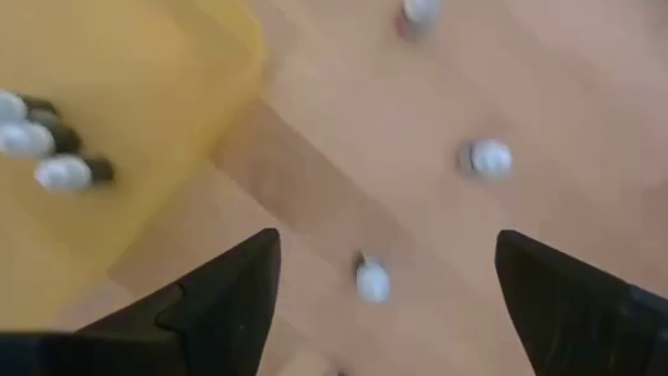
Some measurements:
Figure out whether the spot at (x=46, y=137) or the spot at (x=387, y=15) is nearer the camera.
1) the spot at (x=387, y=15)
2) the spot at (x=46, y=137)
2

The spot at (x=387, y=15) to the spot at (x=323, y=188), how far?
1) 183 millimeters
2) 111 millimeters
2

The spot at (x=79, y=374) — depth?
1) 359 millimeters
2) 171 millimeters
3) 39 millimeters
4) 81 millimeters
3

